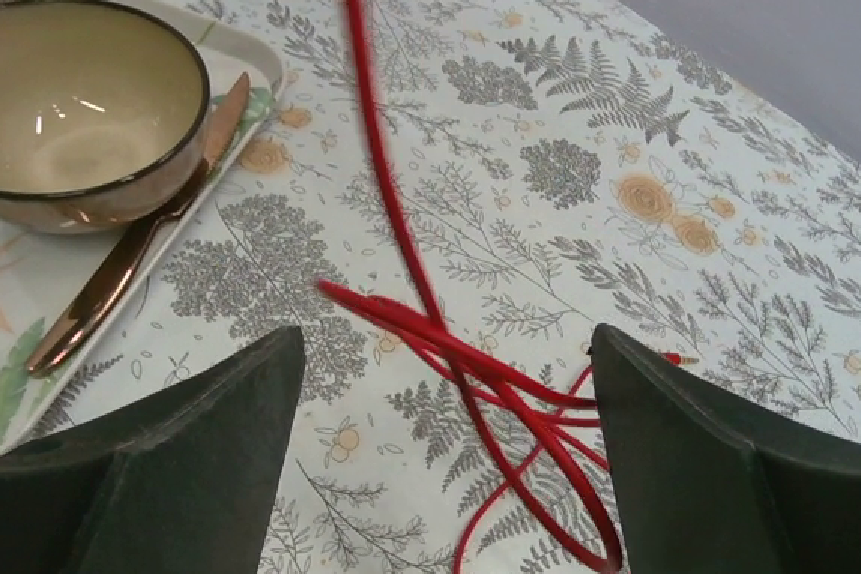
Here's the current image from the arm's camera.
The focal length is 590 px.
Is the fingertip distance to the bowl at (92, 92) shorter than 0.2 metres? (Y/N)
N

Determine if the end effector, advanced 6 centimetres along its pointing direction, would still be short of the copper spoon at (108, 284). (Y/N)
Y

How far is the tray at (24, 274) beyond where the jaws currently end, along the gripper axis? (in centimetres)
approximately 9.9 centimetres

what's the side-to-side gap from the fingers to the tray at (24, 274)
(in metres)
0.210 metres left

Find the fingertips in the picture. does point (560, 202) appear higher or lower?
higher

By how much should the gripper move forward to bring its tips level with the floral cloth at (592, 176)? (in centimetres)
approximately 22.4 centimetres

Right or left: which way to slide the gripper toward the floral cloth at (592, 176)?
right

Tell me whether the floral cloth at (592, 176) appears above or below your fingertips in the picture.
above

